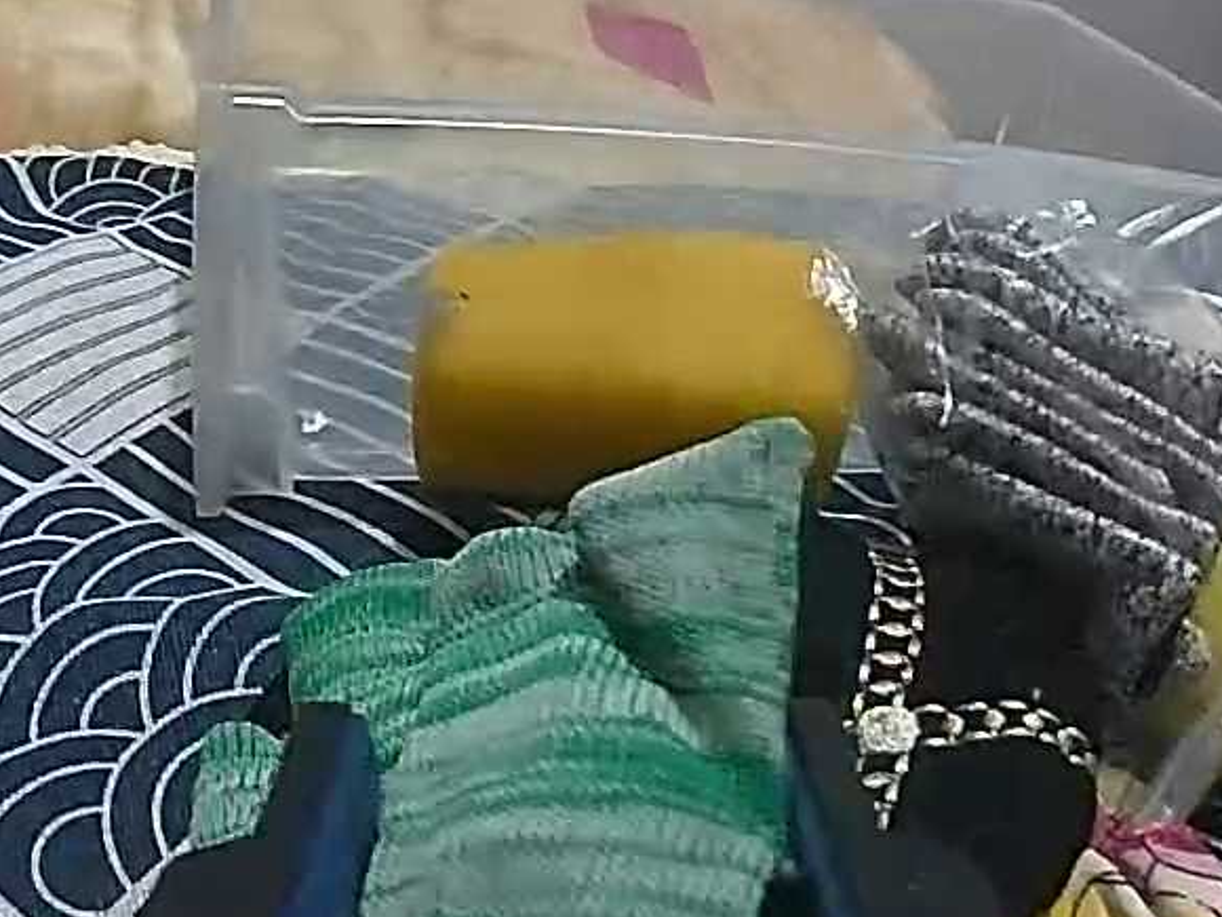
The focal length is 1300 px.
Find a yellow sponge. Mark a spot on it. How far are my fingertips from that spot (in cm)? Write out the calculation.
Where the fingertips would meet: at (571, 752), depth ≈ 13.1 cm
Yellow sponge: at (612, 350), depth ≈ 18.3 cm
Forward = object depth − fingertip depth = 18.3 − 13.1 = 5.2 cm
Right of the fingertips ≈ 0.6 cm
Down from the fingertips ≈ -4.4 cm
Straight-line distance = √(forward² + right² + down²) = √(5.2² + 0.6² + (-4.4)²) = 6.8 cm
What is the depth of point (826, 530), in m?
0.184
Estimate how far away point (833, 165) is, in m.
0.213
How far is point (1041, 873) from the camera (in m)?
0.140
